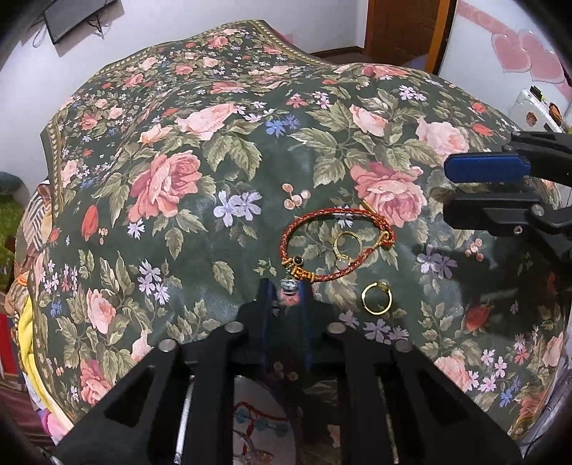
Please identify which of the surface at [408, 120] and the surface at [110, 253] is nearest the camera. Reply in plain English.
Of the surface at [408, 120] and the surface at [110, 253], nearest the camera position is the surface at [110, 253].
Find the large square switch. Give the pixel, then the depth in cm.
I don't see the large square switch anywhere in the frame.
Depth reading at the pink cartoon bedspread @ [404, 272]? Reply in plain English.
This image doesn't seem to have a pink cartoon bedspread in it.
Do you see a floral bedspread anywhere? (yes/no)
yes
